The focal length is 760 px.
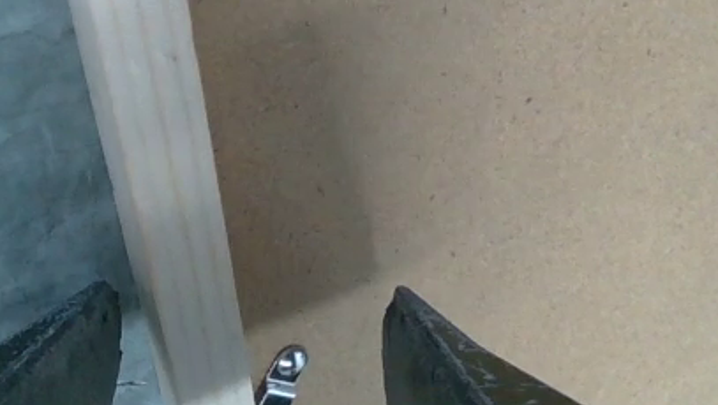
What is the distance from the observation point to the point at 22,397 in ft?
0.289

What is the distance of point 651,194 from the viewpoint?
0.204 m

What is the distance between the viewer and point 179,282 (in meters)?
0.133

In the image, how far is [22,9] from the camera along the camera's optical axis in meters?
0.119

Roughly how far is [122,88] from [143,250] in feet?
0.095

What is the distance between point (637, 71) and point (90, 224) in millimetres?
128

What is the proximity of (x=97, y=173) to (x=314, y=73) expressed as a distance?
0.044 m

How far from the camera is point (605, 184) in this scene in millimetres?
194

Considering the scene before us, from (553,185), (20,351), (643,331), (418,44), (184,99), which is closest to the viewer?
(20,351)

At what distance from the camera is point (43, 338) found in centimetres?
10.4

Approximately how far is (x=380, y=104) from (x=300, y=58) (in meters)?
0.021

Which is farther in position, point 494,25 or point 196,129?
point 494,25

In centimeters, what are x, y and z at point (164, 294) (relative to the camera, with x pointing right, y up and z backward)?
(-3.5, -1.6, -13.2)

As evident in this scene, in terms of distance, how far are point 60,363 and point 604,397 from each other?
17.0 centimetres

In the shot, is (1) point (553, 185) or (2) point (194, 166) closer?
(2) point (194, 166)

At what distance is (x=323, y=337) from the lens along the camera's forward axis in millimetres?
169

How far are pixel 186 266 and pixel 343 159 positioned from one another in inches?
1.58

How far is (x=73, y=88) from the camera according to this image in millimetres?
128

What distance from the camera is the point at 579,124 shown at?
0.598 feet

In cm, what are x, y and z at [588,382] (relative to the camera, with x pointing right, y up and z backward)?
(6.4, -5.1, -22.1)

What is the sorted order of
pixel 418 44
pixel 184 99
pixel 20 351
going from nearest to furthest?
pixel 20 351
pixel 184 99
pixel 418 44

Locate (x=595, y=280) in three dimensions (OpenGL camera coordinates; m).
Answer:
(0.061, -0.021, -0.206)
